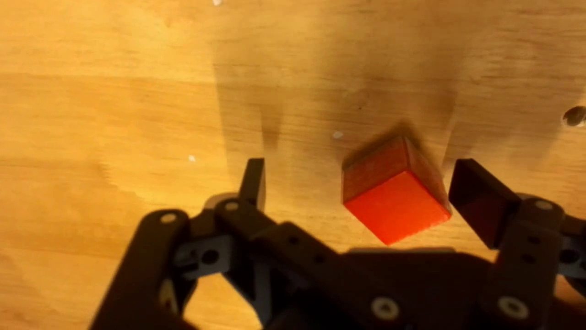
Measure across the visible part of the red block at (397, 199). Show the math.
Physical size ≈ 4.2 cm
Edges: (370, 152), (417, 232)
Apparent size = √((417 − 370)² + (232 − 152)²) = 93 px
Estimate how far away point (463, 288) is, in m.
0.082
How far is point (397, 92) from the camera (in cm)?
14.9
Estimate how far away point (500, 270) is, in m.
0.078
